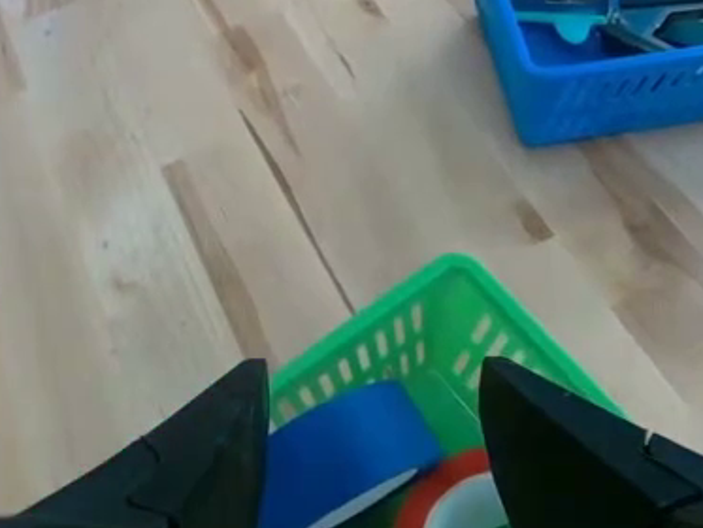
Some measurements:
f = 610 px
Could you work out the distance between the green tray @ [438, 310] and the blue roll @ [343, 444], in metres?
0.05 metres
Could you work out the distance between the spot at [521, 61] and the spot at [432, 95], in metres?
0.07 metres
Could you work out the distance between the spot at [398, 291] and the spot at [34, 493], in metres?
0.15 metres
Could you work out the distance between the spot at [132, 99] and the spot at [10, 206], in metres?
0.07 metres
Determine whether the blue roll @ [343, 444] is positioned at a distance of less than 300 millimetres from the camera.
Yes
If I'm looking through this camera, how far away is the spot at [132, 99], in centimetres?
29 centimetres
